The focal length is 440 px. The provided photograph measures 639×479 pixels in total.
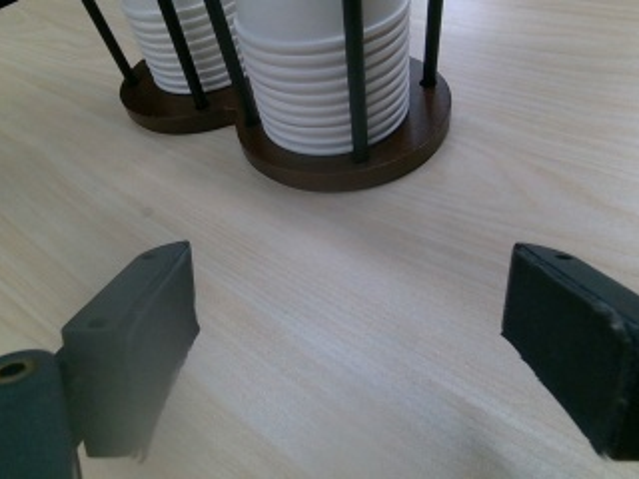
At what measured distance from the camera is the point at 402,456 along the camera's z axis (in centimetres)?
12.2

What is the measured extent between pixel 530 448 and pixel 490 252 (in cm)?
6.8

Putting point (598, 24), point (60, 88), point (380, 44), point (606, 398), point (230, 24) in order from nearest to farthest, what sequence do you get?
1. point (606, 398)
2. point (380, 44)
3. point (230, 24)
4. point (598, 24)
5. point (60, 88)

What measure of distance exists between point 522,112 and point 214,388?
0.609 ft

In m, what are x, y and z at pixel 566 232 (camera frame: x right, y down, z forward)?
(0.092, -0.003, 0.163)

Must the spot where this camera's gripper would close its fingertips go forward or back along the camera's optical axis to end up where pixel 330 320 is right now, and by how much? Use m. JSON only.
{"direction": "forward", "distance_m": 0.040}

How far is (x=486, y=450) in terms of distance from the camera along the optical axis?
12.0cm

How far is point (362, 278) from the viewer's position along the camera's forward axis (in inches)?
6.40

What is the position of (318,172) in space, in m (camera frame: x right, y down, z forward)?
(0.000, -0.029, 0.186)

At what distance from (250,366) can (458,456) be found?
0.226ft

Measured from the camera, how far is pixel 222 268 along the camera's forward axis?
175 mm

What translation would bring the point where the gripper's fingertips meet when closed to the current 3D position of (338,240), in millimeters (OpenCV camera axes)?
(1, -6, 63)

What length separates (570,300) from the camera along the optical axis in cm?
7.7

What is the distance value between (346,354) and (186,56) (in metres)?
0.164

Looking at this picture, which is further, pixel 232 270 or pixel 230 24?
pixel 230 24

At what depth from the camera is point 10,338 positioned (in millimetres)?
167

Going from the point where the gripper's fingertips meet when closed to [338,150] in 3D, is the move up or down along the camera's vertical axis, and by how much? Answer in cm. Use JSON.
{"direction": "up", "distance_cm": 4.5}

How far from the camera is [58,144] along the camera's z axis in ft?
0.829

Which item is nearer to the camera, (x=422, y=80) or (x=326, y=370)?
(x=326, y=370)

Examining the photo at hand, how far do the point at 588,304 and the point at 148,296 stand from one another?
0.239ft

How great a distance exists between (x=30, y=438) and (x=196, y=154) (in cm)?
19.4

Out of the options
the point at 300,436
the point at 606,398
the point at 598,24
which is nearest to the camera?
the point at 606,398

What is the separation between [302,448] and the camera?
0.416ft

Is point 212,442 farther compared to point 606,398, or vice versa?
point 212,442

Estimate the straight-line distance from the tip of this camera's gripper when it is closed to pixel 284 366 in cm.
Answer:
5.1

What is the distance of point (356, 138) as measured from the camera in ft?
0.586

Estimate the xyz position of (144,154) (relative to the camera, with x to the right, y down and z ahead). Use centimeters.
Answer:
(-9.5, -4.6, 23.3)
